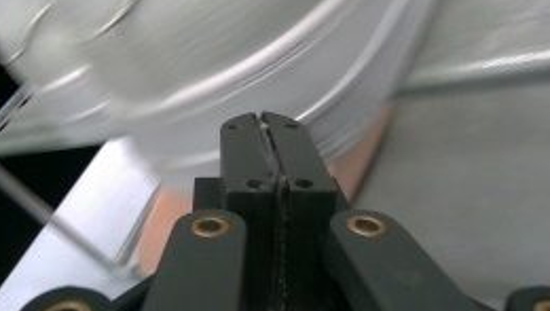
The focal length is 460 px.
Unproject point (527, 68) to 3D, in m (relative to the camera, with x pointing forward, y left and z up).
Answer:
(0.135, -0.069, 0.024)

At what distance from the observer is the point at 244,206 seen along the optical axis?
8.2 centimetres

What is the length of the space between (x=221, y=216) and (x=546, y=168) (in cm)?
30.8

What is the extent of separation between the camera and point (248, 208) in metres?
0.08

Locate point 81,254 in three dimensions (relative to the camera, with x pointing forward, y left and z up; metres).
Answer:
(0.500, 0.218, -0.112)

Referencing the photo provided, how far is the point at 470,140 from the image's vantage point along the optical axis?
363 mm

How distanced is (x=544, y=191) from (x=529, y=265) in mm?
53

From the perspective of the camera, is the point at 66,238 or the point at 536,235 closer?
the point at 536,235

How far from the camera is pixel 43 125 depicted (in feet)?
0.97

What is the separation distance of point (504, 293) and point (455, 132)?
0.13 metres

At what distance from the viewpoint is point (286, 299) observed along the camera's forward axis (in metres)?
0.09

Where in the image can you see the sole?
[280, 94]

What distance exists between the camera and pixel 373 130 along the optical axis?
0.39m

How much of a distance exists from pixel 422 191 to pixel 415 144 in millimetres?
47

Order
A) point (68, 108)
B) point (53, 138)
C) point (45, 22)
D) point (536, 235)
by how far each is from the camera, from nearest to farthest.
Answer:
1. point (45, 22)
2. point (68, 108)
3. point (53, 138)
4. point (536, 235)

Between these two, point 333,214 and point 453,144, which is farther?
point 453,144

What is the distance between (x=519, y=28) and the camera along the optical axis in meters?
0.15

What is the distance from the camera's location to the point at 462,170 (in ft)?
1.15
